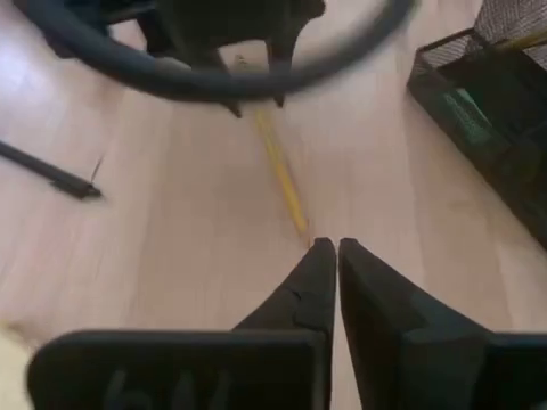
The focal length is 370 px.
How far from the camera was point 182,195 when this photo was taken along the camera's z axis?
278mm

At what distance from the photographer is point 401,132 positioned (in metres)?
0.284

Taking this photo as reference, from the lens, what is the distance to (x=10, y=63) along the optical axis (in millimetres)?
368

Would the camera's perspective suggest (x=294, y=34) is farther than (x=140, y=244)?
No

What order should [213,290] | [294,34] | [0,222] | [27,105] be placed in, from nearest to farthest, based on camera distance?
[294,34] < [213,290] < [0,222] < [27,105]

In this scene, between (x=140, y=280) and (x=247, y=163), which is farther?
(x=247, y=163)

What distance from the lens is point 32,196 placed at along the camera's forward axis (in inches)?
11.51

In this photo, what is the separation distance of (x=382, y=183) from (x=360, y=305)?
196 millimetres

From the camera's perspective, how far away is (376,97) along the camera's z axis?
0.302 m

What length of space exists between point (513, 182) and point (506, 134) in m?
0.035

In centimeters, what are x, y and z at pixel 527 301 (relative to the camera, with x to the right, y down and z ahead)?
(15.5, 5.9, 21.6)

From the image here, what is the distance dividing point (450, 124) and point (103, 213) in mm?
264

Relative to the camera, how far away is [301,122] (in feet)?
0.978

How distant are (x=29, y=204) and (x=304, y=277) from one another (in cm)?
28.2

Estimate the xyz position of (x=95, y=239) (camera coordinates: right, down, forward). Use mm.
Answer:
(-124, 24, 269)

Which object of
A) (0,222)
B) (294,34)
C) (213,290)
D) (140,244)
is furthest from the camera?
(0,222)

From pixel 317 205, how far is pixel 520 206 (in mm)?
138

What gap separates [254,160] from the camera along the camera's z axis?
286 mm

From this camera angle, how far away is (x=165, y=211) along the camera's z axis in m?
0.273

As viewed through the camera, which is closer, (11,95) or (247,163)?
(247,163)

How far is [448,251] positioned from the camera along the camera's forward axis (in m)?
0.236

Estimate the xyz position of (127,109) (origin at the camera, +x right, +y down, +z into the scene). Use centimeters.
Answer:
(-12.3, -8.0, 32.4)

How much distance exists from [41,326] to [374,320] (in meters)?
0.244
